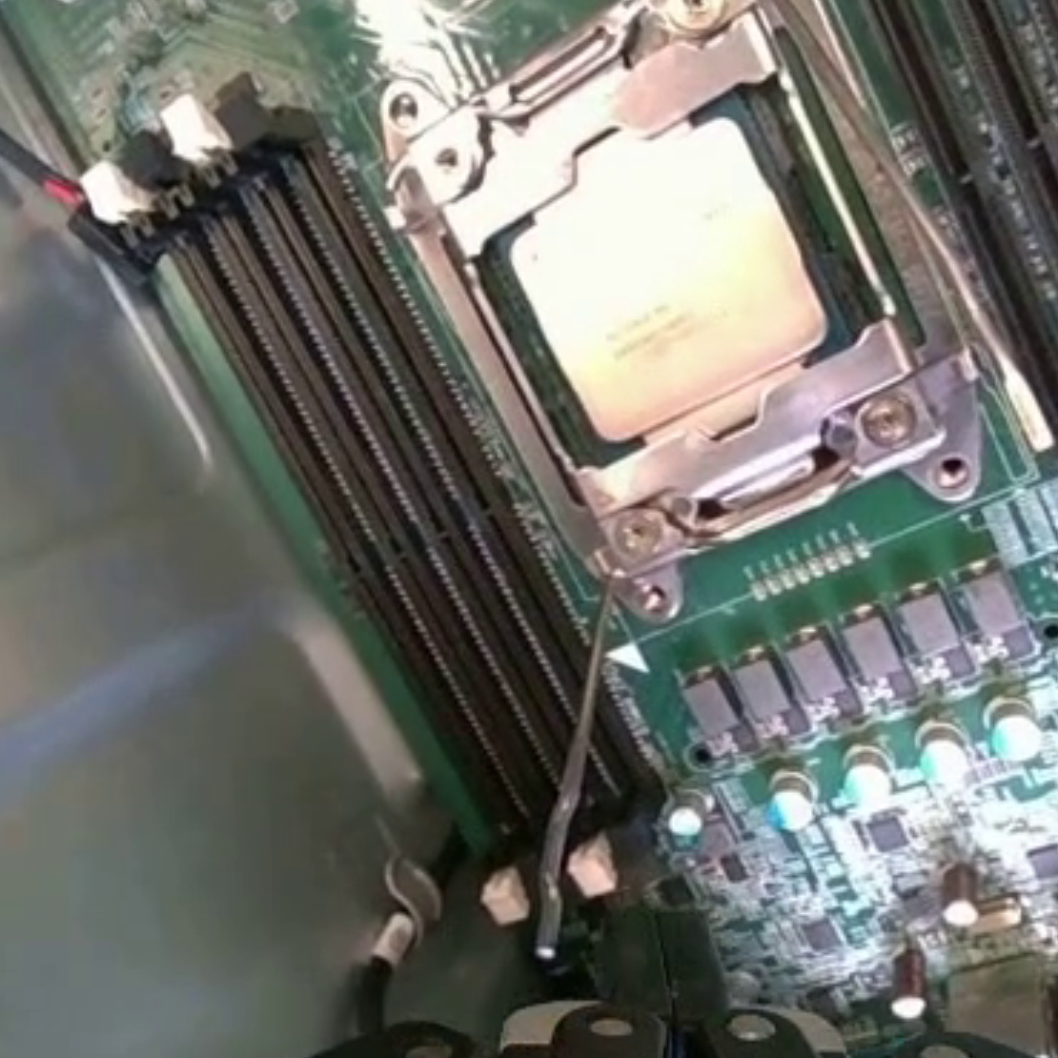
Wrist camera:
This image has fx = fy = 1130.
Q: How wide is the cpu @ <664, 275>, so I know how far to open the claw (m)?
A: about 0.043 m
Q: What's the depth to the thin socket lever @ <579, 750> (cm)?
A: about 21.5 cm
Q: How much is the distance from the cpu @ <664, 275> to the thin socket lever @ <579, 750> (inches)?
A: about 3.5 in
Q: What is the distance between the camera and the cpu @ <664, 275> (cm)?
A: about 18.1 cm
